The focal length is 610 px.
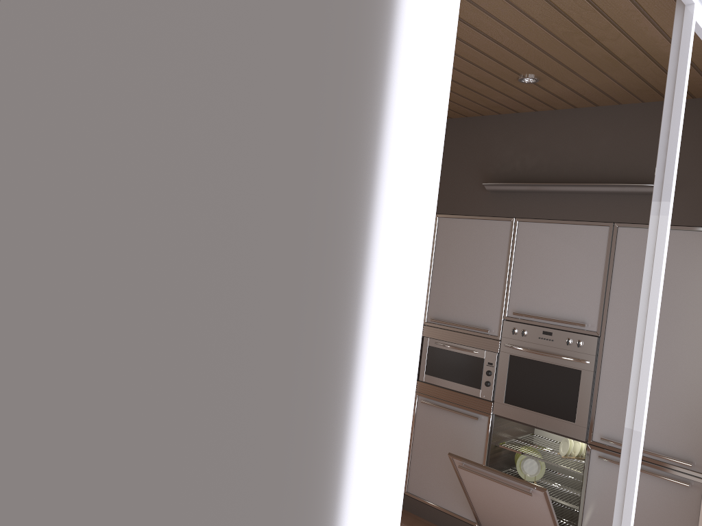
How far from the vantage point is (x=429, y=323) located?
4.14 metres

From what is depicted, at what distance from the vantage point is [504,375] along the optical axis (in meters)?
3.72

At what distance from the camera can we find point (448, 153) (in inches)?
162

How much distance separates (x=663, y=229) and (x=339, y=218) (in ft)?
4.11

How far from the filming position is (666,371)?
3114 millimetres

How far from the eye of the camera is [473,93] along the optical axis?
136 inches

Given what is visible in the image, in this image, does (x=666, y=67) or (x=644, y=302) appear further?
(x=666, y=67)

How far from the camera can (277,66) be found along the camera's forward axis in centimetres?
60

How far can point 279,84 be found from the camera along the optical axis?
0.60 m

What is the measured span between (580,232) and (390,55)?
3.03 meters

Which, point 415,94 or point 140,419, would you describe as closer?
point 140,419

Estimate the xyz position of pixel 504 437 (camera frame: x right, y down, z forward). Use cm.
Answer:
(99, 113, 391)

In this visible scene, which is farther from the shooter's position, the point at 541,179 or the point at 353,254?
the point at 541,179

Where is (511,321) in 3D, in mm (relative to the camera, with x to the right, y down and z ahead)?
(980, 359, 3723)

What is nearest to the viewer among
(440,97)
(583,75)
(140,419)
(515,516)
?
(140,419)

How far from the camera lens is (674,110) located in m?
1.61

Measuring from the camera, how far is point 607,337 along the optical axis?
10.9 ft

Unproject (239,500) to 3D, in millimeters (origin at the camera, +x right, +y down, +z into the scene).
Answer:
(-113, 240, 614)

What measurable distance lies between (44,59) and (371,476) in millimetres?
582

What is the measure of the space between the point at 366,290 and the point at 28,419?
0.38 meters

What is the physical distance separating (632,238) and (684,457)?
1136 millimetres

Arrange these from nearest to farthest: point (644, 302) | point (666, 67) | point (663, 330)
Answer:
point (644, 302), point (666, 67), point (663, 330)

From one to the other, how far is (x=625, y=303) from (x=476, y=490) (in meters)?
1.36
